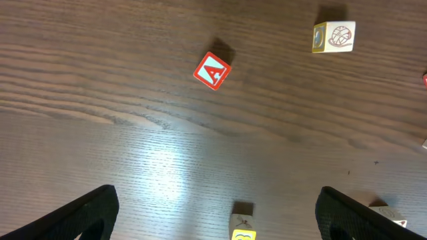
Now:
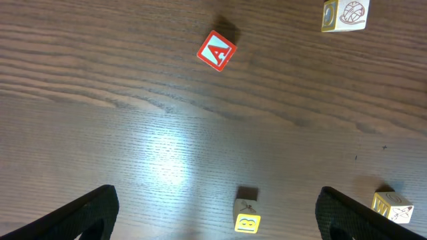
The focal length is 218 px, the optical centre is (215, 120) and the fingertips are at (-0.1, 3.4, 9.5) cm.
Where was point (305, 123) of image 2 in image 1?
[299, 139]
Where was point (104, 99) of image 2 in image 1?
[102, 115]
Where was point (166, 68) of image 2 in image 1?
[164, 86]
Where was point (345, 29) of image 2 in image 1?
[334, 51]
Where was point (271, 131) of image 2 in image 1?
[266, 146]
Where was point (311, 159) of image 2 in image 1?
[305, 174]
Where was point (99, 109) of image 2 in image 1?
[97, 125]
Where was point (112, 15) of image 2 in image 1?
[112, 35]
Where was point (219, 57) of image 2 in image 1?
[214, 77]
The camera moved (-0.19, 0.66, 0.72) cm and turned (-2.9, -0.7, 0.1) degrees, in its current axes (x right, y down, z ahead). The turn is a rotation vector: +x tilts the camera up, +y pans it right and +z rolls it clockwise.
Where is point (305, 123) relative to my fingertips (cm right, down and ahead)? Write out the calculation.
In image 1: (299, 139)
Lens distortion: small
With the camera's turn undone = (299, 139) rotated by (2.9, 0.7, -0.1) degrees = (302, 128)
Disparity in y = 128 - 123 = 5 px, too small to triangulate
Estimated depth: about 27.2 cm
Right of the camera: about 11.4 cm
Down from the camera: about 0.4 cm
Offset = (right, down, depth) - fingertips = (11.4, 0.4, 27.2) - (-0.1, 3.4, 9.5) = (11.5, -3.0, 17.7) cm
Would closing now pinch that exact spot? no
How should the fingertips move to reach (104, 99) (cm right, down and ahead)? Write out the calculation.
In image 1: (102, 115)
Lens distortion: small
With the camera's turn undone = (102, 115) rotated by (2.9, 0.7, -0.1) degrees = (105, 104)
Disparity in y = 104 - 99 = 5 px, too small to triangulate
Estimated depth: about 25.8 cm
Right of the camera = (x - centre x) * depth / focal length = (104 - 215) * 25.8 / 218 = -13.1 cm
Down from the camera = (y - centre y) * depth / focal length = (99 - 120) * 25.8 / 218 = -2.5 cm
Offset = (right, down, depth) - fingertips = (-13.1, -2.5, 25.8) - (-0.1, 3.4, 9.5) = (-13.0, -5.9, 16.3) cm
Would closing now pinch that exact spot? no
